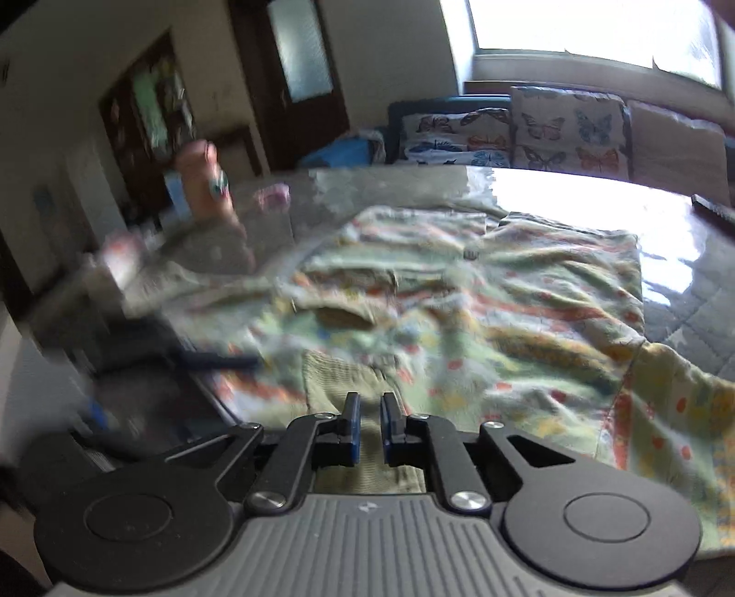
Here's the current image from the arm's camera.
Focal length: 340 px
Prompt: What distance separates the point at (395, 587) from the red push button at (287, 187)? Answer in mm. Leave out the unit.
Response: Not in this picture.

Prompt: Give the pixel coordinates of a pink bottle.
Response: (206, 183)

